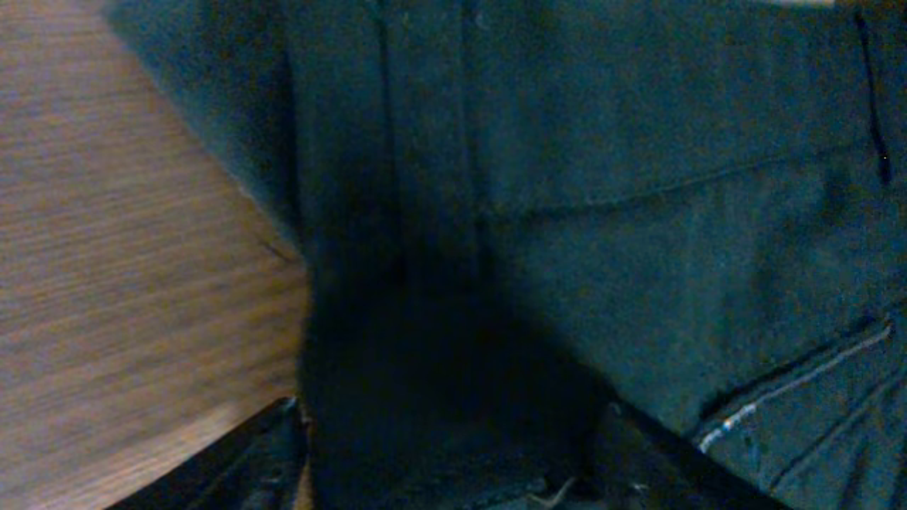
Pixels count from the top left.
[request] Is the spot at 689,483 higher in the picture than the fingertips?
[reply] No.
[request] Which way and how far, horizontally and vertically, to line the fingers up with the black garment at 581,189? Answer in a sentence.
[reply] It needs 1.5 in right and 1.3 in up.
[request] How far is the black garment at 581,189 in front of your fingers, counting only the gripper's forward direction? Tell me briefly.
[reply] Approximately 2.2 in.
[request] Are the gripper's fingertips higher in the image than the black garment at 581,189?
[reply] No.
